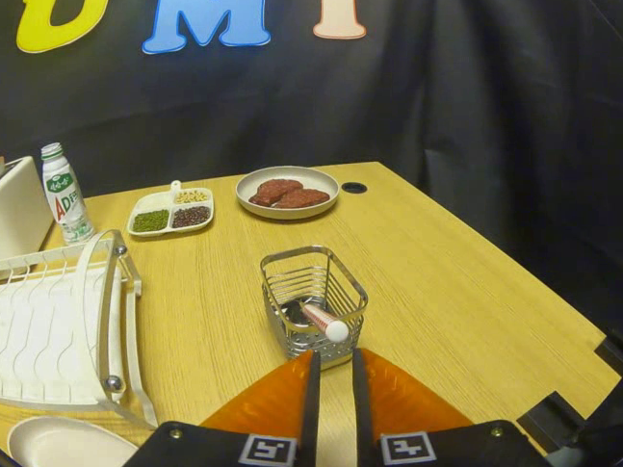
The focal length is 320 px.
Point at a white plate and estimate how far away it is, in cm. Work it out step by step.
Location: (315, 178)
Opposite edges: (236, 192), (338, 192)
Apparent size = 338 - 236 = 102 px
Real size ≈ 19.2 cm
Distance from the camera = focal length · real size / apparent size = 320 · 19.2 / 102 = 60.2 cm
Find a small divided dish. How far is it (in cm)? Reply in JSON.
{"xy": [182, 200], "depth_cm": 53.0}
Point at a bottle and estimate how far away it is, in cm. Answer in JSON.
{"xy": [71, 229], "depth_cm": 36.8}
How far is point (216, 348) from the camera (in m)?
0.278
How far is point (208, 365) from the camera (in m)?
0.258
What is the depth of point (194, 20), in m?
0.572
